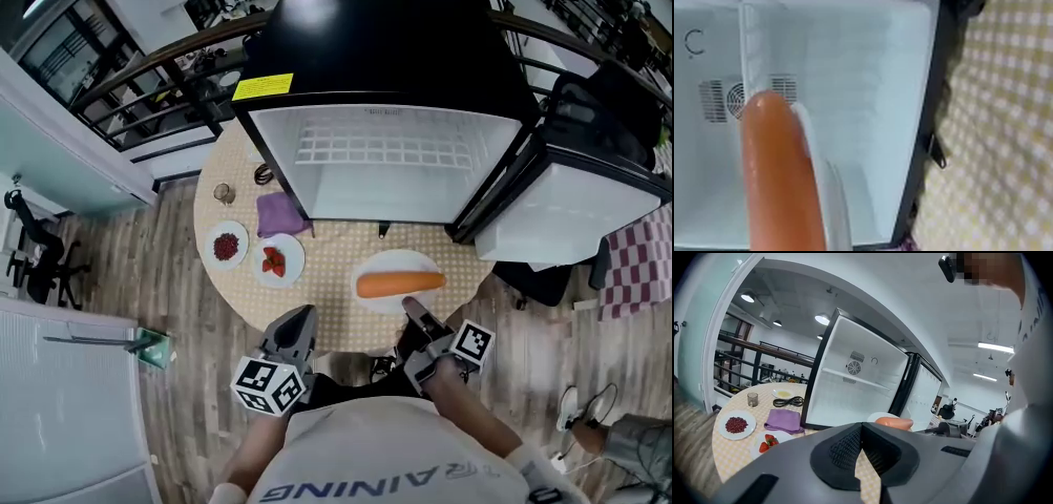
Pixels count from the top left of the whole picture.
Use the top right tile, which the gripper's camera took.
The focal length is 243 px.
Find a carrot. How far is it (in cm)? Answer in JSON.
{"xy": [779, 190], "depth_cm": 11.0}
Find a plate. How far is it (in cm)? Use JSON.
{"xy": [831, 214], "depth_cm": 10.7}
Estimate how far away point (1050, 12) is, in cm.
13.6
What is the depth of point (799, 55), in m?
0.419
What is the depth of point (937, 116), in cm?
30.8
